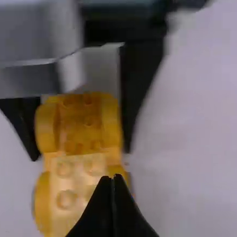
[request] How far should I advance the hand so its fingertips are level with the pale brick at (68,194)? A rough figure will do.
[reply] 0.02 metres
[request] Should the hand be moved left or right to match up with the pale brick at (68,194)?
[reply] Left
